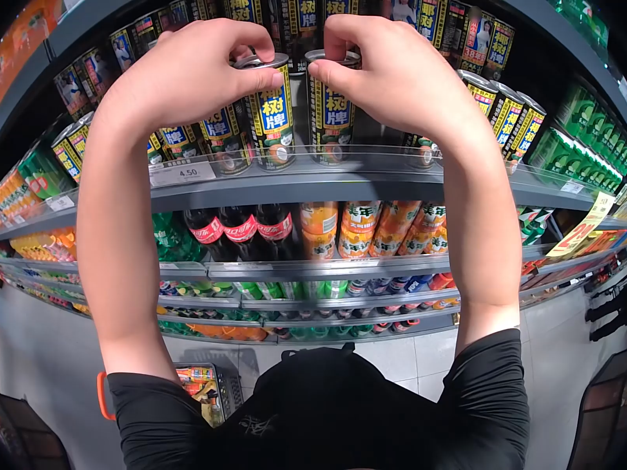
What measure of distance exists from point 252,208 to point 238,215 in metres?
0.03

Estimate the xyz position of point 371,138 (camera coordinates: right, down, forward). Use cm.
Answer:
(8.3, -13.8, 31.8)

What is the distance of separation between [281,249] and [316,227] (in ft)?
0.36

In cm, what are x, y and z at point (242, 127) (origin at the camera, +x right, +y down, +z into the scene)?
(-7.9, -12.2, 24.3)

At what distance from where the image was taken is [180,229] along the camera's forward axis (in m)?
0.44

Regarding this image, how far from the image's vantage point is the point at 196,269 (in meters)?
0.51

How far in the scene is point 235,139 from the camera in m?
0.24

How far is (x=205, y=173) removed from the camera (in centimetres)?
26.5

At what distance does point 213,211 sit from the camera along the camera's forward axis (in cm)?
38.2

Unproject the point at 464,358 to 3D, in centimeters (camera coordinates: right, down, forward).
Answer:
(18.0, 14.4, 21.5)

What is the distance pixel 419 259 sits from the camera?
51.8cm

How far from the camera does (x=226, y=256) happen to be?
488mm

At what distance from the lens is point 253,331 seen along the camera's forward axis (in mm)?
1201

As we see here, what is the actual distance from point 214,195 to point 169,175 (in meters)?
0.07

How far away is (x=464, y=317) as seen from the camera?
250mm

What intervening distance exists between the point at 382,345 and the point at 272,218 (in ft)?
4.71
